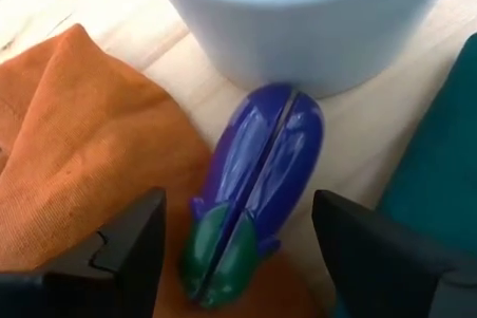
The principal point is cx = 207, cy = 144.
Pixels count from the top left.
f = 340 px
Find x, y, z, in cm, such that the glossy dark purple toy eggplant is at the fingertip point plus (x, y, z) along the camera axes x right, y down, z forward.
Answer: 0.9, -1.8, -0.2
